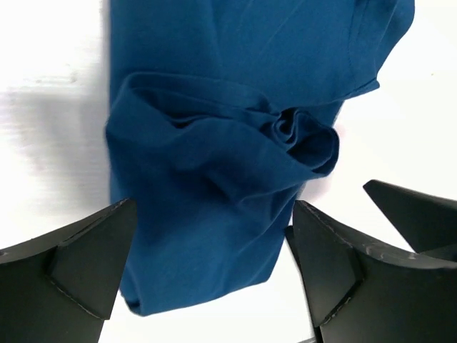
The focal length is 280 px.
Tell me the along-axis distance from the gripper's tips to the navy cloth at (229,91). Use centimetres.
That'd be 6.3 centimetres.

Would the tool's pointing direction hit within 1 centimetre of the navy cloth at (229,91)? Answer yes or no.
No

